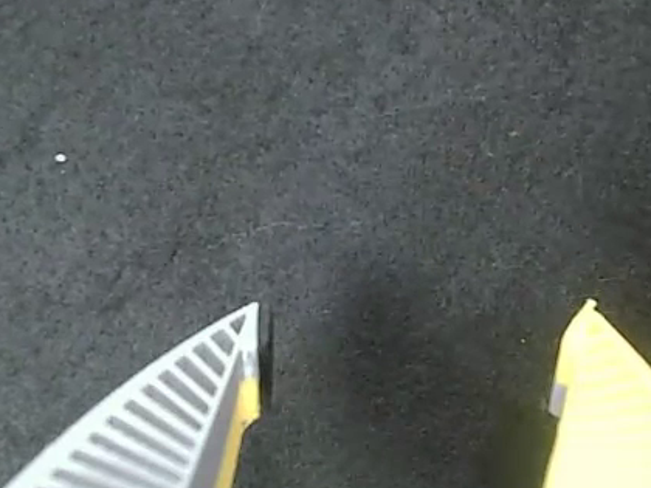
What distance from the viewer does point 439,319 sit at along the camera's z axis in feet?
0.535

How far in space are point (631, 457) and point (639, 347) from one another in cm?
8.0

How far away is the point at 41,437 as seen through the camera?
6.24 inches

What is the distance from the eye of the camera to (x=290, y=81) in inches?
6.28

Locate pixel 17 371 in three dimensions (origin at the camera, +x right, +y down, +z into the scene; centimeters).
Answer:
(-6.9, 2.8, 15.8)

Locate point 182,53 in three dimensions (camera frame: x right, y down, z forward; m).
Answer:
(-0.033, -0.043, 0.158)

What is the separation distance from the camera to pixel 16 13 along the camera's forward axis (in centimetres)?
15.5

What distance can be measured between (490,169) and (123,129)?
3.32 inches

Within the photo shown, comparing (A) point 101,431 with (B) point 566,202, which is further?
(B) point 566,202

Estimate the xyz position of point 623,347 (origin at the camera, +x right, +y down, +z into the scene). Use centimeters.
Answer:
(5.0, 1.7, 12.0)

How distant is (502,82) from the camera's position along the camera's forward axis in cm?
16.2

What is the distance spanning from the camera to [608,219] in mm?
165

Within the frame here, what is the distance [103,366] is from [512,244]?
3.82 inches

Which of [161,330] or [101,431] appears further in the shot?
[161,330]

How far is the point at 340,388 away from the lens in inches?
6.37

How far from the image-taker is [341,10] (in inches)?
6.29

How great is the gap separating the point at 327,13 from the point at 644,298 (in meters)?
0.098

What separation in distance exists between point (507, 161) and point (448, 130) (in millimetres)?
15

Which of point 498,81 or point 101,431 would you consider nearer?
point 101,431

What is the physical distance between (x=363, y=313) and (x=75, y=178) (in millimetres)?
72

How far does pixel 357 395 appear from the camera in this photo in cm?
16.2
